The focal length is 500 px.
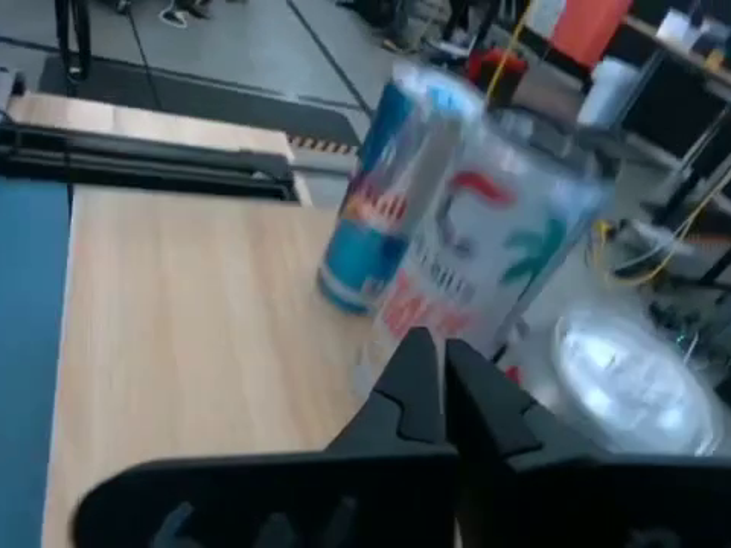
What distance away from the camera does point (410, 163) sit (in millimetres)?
231

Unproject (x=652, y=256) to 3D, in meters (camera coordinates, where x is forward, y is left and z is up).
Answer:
(2.688, -1.634, 0.100)

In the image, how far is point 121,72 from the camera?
2541mm

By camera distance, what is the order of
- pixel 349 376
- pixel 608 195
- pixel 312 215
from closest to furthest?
pixel 608 195
pixel 349 376
pixel 312 215

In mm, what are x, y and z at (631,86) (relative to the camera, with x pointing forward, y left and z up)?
(4434, -2485, 1760)

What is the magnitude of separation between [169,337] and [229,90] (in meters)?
2.83

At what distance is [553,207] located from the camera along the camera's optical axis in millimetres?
157

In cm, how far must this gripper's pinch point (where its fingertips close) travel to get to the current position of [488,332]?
9.1

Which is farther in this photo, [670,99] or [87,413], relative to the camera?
[670,99]

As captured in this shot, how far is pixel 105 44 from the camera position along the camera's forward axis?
2.70 m

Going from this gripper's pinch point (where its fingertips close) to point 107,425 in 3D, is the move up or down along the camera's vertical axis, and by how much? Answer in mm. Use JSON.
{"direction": "down", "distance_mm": 42}

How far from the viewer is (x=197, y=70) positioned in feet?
9.34

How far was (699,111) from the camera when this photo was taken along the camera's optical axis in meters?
3.98

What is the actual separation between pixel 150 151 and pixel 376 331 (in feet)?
1.52

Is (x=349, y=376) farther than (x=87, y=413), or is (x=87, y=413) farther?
(x=349, y=376)

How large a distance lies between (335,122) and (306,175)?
2408mm

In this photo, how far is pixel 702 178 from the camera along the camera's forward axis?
3260mm

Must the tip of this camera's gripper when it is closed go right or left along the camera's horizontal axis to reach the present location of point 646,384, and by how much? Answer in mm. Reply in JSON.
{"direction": "right", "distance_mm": 66}

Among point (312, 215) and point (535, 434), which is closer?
point (535, 434)

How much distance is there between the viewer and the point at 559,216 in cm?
15.9

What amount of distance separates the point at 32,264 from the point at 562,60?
5306mm

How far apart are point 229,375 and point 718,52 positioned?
3852 millimetres

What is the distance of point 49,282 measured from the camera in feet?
1.40

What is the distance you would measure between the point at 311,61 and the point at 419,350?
3783mm

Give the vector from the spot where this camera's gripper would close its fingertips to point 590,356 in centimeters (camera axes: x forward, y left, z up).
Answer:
(3.7, -4.9, -0.6)

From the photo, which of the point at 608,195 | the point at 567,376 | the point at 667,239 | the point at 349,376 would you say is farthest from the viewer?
the point at 667,239

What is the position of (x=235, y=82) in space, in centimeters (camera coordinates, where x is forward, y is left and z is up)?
(288.1, 73.7, 109.0)
